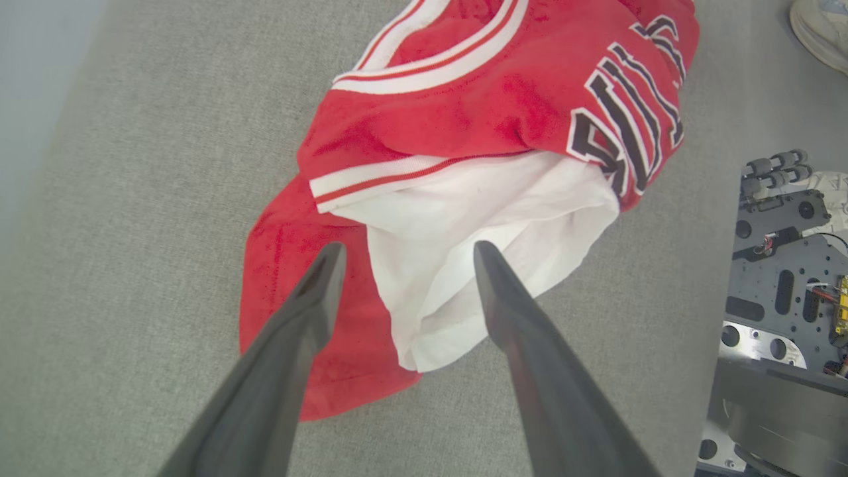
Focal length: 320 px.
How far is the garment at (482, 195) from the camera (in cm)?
17.9
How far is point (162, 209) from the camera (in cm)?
20.7
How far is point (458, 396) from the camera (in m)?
0.183
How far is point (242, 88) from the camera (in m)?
0.218
